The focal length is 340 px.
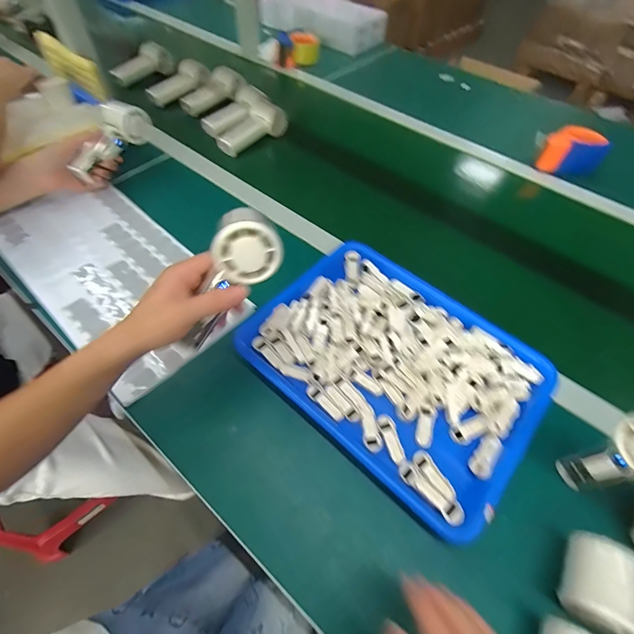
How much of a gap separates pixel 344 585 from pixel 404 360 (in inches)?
9.37

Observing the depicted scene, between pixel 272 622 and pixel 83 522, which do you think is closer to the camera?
pixel 272 622

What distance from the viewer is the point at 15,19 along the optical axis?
961mm

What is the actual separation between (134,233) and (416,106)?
915 mm

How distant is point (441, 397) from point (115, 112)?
2.192 feet

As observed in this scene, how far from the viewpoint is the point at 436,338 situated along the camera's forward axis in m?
0.44

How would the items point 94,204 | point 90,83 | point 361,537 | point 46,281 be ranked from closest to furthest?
point 361,537 < point 46,281 < point 94,204 < point 90,83

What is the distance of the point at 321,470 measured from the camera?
37.5cm

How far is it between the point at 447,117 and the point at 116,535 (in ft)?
5.21

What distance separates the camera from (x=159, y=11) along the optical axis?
45.68 inches

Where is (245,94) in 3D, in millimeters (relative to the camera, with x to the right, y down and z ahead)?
(-149, -465, 720)

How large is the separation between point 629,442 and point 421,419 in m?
0.18

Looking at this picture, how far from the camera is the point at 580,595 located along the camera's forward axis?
0.29 m

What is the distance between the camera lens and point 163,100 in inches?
30.45

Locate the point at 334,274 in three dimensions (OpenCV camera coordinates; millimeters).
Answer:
(26, -63, 509)

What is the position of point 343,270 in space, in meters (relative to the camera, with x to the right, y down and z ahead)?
(0.039, -0.069, 0.512)

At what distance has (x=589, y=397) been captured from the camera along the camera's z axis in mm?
405

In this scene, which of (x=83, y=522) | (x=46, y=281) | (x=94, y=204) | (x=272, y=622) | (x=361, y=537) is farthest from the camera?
(x=83, y=522)

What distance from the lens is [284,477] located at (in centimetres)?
37.1

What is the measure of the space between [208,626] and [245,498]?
0.21 meters

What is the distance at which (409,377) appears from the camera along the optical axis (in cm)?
41.6

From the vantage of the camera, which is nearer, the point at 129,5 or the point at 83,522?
the point at 83,522

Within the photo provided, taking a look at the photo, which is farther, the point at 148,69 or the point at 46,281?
the point at 148,69
